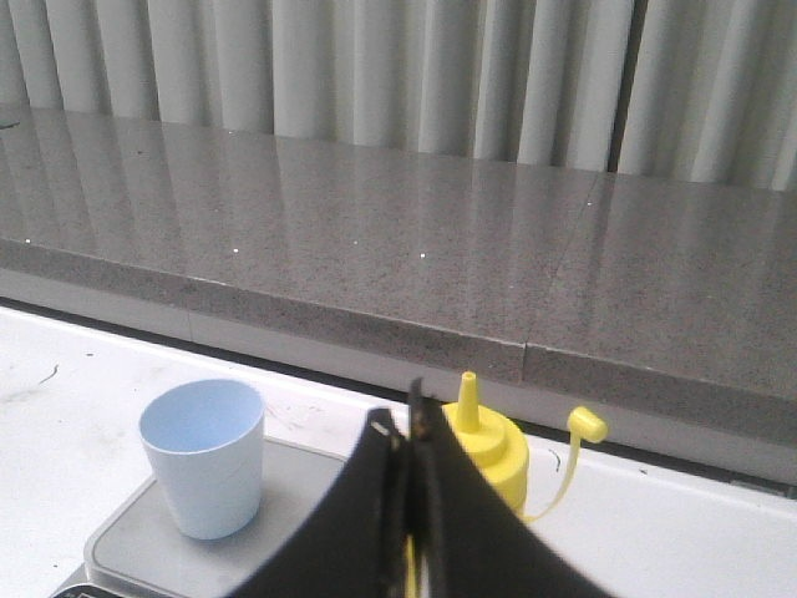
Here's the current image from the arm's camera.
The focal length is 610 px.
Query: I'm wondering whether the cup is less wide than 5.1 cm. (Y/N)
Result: N
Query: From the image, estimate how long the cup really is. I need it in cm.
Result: 10.1
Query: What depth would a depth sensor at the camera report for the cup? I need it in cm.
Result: 35.6
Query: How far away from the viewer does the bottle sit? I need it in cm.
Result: 28.6
